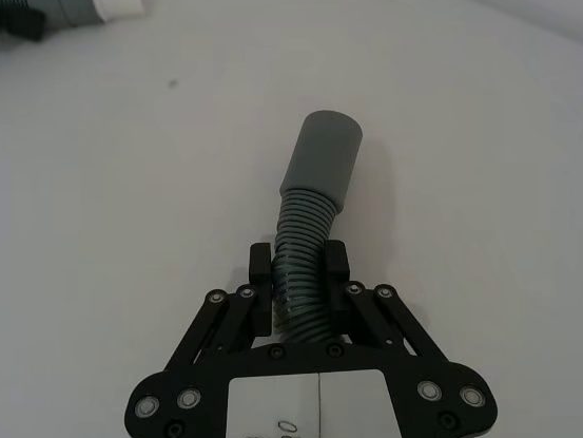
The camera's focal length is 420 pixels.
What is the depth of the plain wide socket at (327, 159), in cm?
19.0
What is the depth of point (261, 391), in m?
0.11
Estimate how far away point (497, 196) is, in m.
0.18
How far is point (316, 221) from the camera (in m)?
0.17
